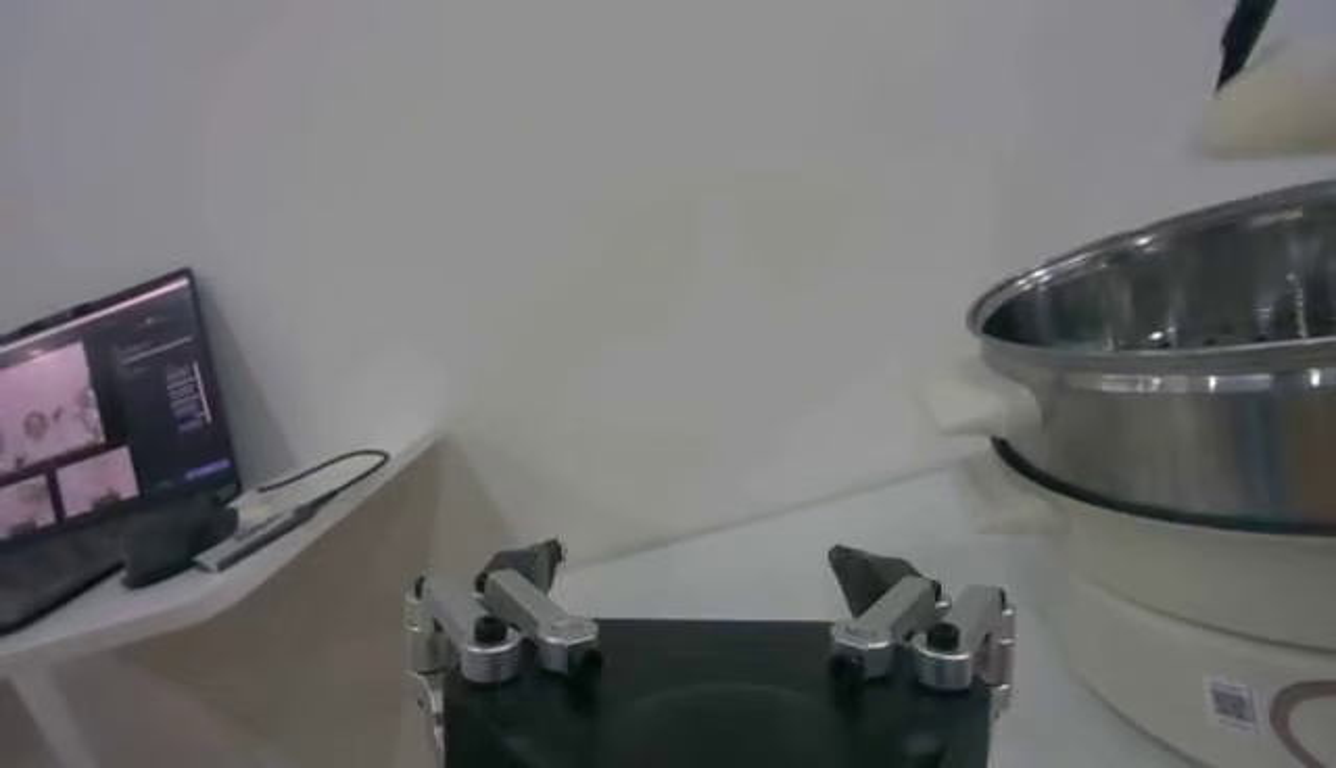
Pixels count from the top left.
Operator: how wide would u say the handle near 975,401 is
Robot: The handle near 975,401 has a width of 1.8 inches.
